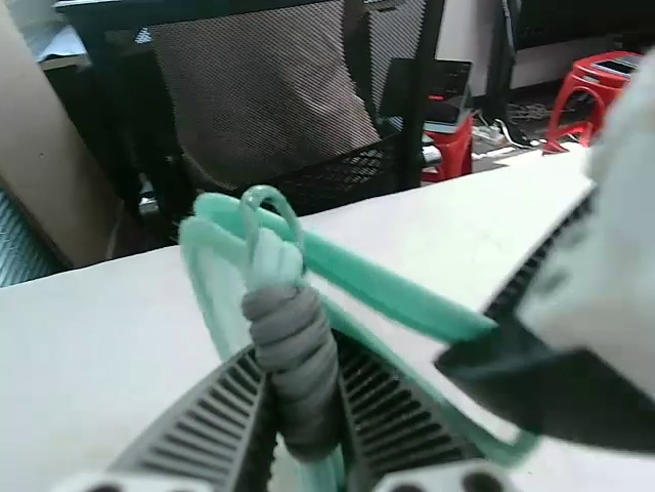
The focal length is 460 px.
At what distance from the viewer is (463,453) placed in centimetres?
8.6

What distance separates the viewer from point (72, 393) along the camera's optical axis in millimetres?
324

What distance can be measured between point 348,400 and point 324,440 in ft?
0.040

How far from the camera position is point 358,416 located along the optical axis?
0.314 feet

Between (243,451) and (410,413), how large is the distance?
0.112 ft

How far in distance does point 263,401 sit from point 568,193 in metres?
0.417

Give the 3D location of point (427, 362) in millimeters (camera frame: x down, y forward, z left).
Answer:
(85, 325, -77)

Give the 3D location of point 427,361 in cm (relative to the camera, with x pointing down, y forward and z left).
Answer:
(8.4, 32.5, -7.7)

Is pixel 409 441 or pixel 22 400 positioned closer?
pixel 409 441

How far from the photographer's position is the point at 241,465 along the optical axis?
0.286 feet

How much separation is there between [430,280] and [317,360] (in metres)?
0.278

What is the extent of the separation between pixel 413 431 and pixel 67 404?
30.5 centimetres

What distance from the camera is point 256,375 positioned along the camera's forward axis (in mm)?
108

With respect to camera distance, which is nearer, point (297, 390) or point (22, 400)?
point (297, 390)

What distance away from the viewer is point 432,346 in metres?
0.333

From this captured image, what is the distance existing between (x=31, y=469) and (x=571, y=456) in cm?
32.6

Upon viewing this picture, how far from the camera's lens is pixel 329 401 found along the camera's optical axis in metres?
0.105

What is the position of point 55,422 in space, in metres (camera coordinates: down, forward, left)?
(0.121, 0.310, 0.173)

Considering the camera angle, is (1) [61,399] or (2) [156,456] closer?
(2) [156,456]

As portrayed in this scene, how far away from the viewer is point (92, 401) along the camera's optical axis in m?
0.318

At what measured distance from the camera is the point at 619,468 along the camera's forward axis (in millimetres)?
264
